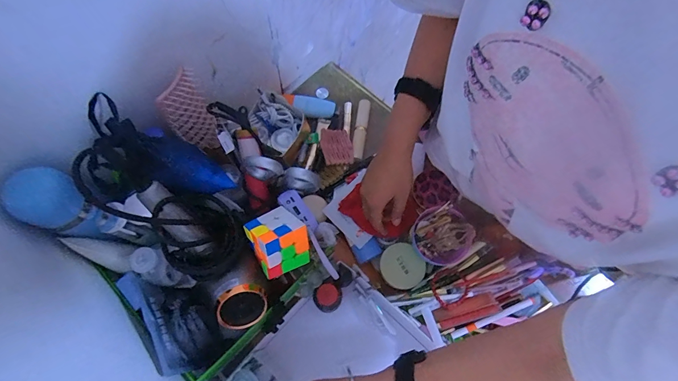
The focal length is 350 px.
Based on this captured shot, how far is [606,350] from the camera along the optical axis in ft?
0.784

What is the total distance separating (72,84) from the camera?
14.52 inches

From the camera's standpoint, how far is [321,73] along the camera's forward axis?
0.746m

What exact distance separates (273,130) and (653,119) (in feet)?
1.575

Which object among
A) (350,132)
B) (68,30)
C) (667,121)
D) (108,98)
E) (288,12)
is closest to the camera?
(667,121)

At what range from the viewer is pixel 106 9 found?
0.341 m

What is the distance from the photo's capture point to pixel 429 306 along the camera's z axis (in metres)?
0.532

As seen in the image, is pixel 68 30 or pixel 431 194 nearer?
pixel 68 30

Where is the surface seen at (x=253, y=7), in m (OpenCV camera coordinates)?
(-0.119, -0.255, 0.489)

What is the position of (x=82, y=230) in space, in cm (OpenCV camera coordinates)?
(-30.6, 4.7, 42.1)

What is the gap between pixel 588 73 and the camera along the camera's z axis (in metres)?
0.211

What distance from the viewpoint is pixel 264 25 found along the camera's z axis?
531mm

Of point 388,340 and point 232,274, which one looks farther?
point 388,340

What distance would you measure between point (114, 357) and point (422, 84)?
0.522 meters

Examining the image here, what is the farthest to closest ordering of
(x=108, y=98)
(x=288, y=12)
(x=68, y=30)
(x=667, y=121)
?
1. (x=288, y=12)
2. (x=108, y=98)
3. (x=68, y=30)
4. (x=667, y=121)

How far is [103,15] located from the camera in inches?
13.48

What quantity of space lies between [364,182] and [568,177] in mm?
292

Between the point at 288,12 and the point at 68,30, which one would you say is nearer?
the point at 68,30

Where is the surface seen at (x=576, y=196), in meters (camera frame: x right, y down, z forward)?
(0.165, 0.004, 0.245)

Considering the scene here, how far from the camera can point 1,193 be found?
366 mm

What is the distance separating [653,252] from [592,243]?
2.01 inches

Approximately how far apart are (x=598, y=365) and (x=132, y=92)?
1.725 feet

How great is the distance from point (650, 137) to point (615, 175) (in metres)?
0.031
